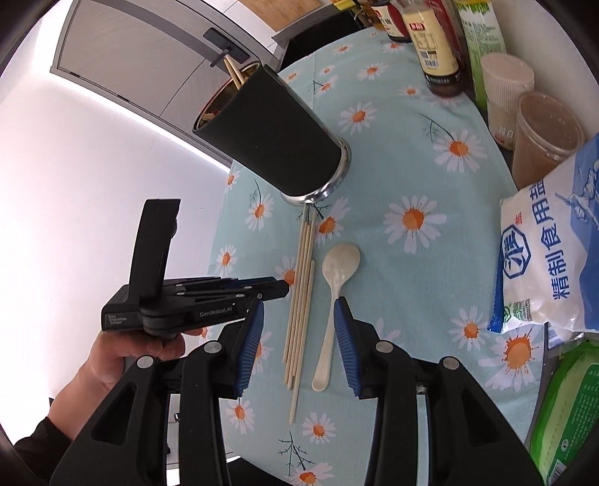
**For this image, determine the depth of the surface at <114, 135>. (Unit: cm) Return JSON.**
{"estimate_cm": 100.8}

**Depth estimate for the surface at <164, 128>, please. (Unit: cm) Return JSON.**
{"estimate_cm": 126.6}

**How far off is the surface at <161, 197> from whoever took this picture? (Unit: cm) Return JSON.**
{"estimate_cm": 131.3}

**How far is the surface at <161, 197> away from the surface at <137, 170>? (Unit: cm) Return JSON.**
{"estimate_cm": 25.6}

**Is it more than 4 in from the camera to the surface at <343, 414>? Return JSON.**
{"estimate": true}

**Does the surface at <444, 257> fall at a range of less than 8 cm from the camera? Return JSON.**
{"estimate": false}

